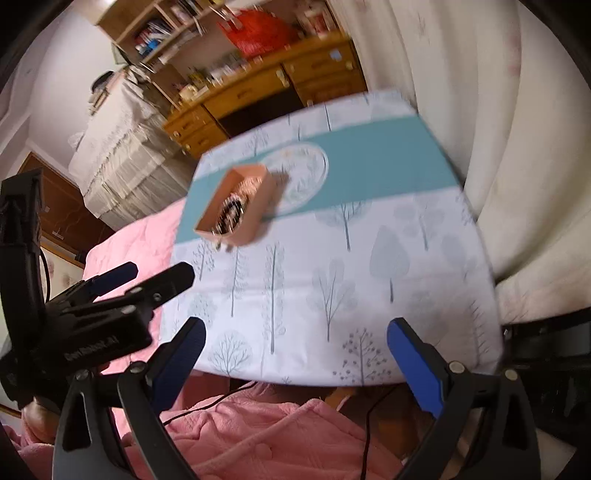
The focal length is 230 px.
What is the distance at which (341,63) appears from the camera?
2.461 ft

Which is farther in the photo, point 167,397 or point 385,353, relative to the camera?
point 385,353

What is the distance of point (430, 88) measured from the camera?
10.63 inches

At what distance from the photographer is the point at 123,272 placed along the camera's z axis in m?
0.178

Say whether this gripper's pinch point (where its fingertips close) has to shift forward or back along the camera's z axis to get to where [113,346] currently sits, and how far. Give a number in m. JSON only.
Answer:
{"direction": "back", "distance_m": 0.054}

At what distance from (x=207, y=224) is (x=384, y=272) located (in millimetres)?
374

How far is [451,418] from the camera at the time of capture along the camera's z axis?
0.043 m

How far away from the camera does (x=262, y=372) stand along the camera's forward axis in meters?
0.318

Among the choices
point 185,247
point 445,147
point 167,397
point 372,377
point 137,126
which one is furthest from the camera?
point 137,126

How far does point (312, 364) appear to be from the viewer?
0.294 metres

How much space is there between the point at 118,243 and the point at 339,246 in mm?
1371

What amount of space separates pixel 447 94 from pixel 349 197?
0.261m

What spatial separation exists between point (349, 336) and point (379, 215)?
0.193 m

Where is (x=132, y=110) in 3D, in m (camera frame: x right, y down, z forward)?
(-1.069, -0.939, 0.945)

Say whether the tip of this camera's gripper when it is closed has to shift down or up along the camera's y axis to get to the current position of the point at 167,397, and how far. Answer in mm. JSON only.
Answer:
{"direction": "down", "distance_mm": 21}

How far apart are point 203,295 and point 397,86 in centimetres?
80.3

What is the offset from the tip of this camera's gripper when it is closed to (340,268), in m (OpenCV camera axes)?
(0.065, -0.015, 0.205)

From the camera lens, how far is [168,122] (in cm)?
104.4

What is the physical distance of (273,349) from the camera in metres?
0.327

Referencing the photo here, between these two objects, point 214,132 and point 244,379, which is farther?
point 214,132

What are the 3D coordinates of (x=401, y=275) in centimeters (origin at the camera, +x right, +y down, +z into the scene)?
(14.7, 3.0, 29.2)

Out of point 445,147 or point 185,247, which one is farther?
point 185,247

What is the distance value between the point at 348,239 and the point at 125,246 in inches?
47.73

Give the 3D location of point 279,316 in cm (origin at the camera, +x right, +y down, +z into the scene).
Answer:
(-2.6, 9.7, 34.6)

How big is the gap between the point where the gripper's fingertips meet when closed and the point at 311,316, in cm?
20.4

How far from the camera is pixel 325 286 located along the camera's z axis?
13.13 inches

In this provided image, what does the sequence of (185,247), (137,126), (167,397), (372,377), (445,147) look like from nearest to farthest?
(167,397)
(372,377)
(445,147)
(185,247)
(137,126)
